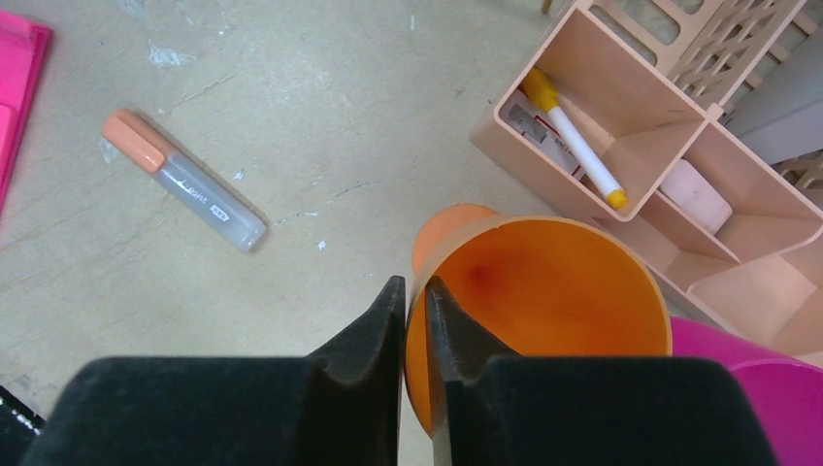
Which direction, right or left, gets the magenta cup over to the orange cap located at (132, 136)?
left
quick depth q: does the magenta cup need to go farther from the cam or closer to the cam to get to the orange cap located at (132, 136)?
farther
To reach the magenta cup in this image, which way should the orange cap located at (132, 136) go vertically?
down
